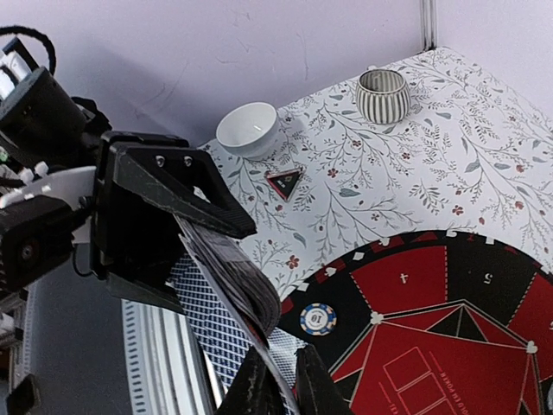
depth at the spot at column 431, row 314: 30 centimetres
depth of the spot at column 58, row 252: 12 centimetres
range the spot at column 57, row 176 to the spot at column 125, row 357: 39 centimetres
